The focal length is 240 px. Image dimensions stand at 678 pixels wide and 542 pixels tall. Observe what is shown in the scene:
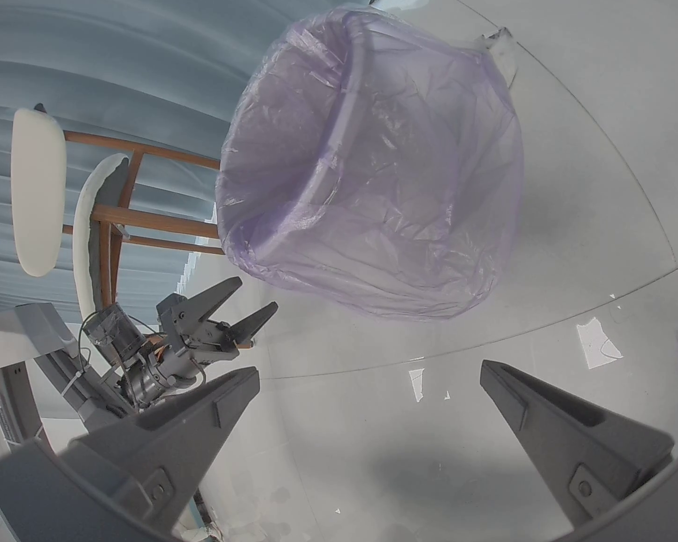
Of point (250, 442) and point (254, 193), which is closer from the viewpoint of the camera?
point (254, 193)

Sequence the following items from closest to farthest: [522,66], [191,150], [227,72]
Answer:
[522,66]
[227,72]
[191,150]

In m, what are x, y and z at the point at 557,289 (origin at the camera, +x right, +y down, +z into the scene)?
(0.228, 0.024, 0.193)

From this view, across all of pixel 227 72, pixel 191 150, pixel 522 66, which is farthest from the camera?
pixel 191 150

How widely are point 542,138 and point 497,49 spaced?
0.404 feet

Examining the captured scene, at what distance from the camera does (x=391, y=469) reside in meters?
0.336

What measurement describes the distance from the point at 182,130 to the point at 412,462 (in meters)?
0.997

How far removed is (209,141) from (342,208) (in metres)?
0.813

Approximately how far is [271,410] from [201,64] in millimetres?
963

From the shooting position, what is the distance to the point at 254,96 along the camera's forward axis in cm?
23.7

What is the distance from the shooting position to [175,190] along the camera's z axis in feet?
2.848

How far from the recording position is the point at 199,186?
904 mm

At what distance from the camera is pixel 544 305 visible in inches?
7.96

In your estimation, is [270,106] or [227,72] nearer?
[270,106]

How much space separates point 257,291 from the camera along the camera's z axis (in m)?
0.732

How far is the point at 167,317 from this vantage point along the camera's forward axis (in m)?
0.227

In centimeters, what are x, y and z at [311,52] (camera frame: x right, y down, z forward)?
(-3.6, -21.9, 19.1)

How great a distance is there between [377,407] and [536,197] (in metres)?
0.385

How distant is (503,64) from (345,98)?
26.8 cm

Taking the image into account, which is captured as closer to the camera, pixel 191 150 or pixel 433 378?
pixel 433 378

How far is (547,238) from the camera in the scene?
0.678 feet

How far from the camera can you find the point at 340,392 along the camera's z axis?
436 mm

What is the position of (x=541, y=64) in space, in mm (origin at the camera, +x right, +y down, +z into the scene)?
(269, -283, 189)
